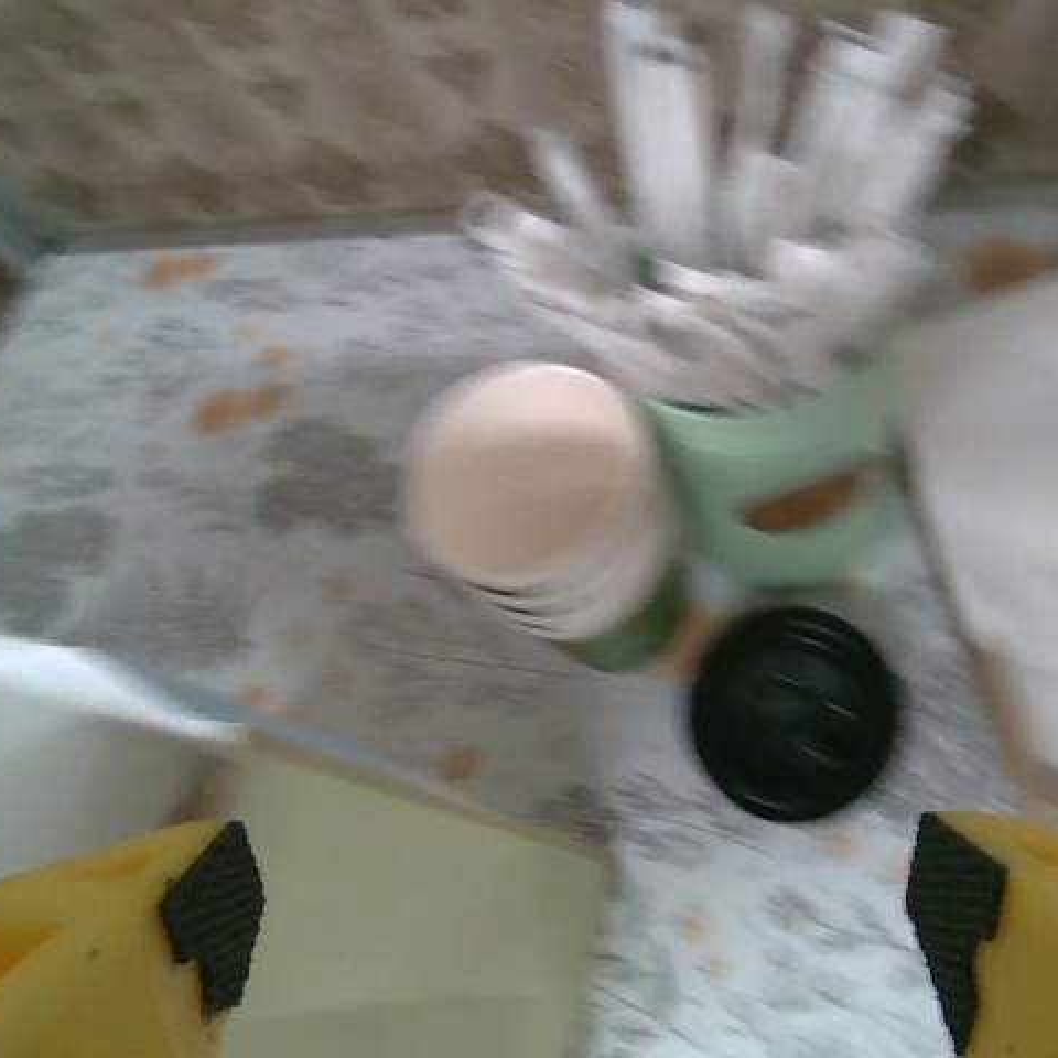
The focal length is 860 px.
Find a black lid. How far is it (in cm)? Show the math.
Position in the image: (794, 710)
Edge pixels: (717, 638), (867, 787)
Span in the image = √((867 − 717)² + (787 − 638)²) = 211 px
Physical span ≈ 8.4 cm
Depth = focal length × physical span ÷ span in the image = 860 × 8.4 ÷ 211 = 34.2 cm
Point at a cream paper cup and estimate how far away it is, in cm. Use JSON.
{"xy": [536, 497], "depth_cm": 30.0}
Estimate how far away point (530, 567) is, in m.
0.284
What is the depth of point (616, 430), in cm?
29.6
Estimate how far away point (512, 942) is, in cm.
28.5
